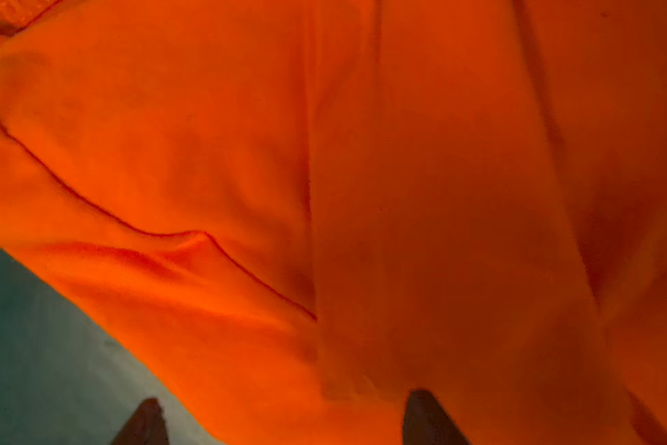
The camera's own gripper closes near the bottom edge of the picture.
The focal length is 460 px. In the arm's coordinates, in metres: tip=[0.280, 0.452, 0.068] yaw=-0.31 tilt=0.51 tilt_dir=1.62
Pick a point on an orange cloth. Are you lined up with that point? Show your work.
Orange cloth: pixel (466, 110)
Going straight down, the gripper lands at: (294, 355)
Offset right in the image ≈ 0.046 m
Offset up in the image ≈ 0.064 m
Image right, in the arm's axes = (cos(yaw), sin(yaw)) = (cos(-0.31), sin(-0.31)) = (0.952, -0.305)
Image up, in the arm's axes = (-sin(yaw), cos(yaw)) = (0.305, 0.952)
Move = offset right * image right + offset up * image up = 0.046 * (0.952, -0.305) + 0.064 * (0.305, 0.952) = (0.063, 0.047) m
Goal = tip + move = (0.280, 0.452) + (0.063, 0.047) = (0.343, 0.499) m
Distance to move = sqrt(0.063^2 + 0.047^2) = 0.079 m
Lined up (within 0.02 m)? 0.079 >= 0.02, so no
